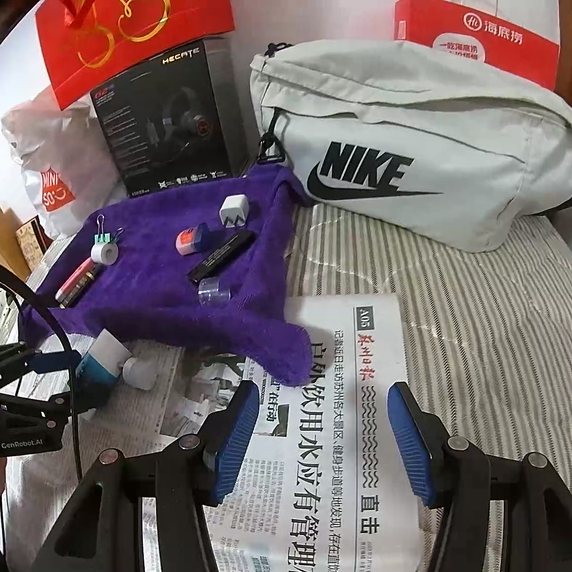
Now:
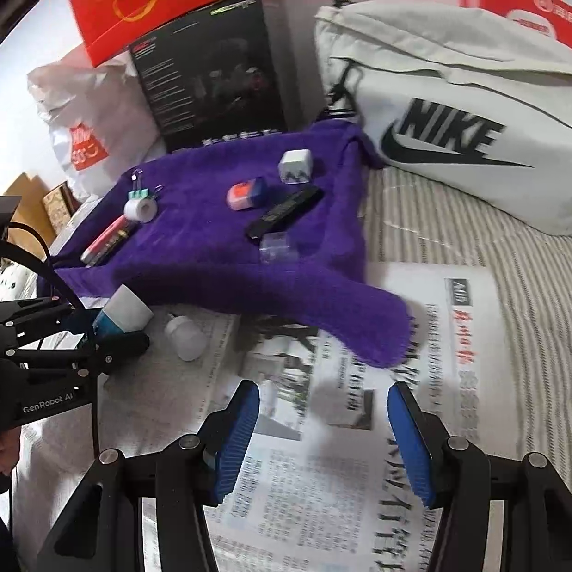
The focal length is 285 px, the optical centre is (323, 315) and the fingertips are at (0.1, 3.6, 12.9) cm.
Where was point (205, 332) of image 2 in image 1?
[160, 361]
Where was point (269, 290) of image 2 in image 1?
[204, 327]
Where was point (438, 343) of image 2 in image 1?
[342, 364]
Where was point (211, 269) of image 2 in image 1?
[159, 312]
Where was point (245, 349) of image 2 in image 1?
[190, 375]
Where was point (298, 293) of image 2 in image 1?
[228, 329]
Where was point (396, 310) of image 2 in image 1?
[301, 340]
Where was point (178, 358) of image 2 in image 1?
[137, 386]
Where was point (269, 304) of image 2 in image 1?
[207, 337]
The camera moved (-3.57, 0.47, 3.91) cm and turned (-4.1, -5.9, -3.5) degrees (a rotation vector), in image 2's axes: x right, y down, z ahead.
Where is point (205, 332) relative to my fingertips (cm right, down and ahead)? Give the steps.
In image 1: (160, 361)
Lens distortion: too large to triangulate
Depth by eye ≈ 18.5 cm
Right of the camera ≈ -8.2 cm
Down from the camera ≈ 1.2 cm
From the fingertips = (right, down, depth) - fingertips = (-8.2, 1.2, 18.5) - (0.1, 3.6, 12.9) = (-8.3, -2.4, 5.6) cm
Would the fingertips close on that exact spot? no
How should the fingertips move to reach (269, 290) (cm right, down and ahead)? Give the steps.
In image 1: (204, 327)
Lens distortion: too large to triangulate
Depth by eye ≈ 16.2 cm
Right of the camera = (x - centre x) × depth / focal length = (269 - 323) × 16.2 / 285 = -3.1 cm
Down from the camera = (y - centre y) × depth / focal length = (290 - 315) × 16.2 / 285 = -1.4 cm
From the fingertips = (right, down, depth) - fingertips = (-3.1, -1.4, 16.2) - (0.1, 3.6, 12.9) = (-3.2, -5.0, 3.3) cm
Would the fingertips close on that exact spot? no
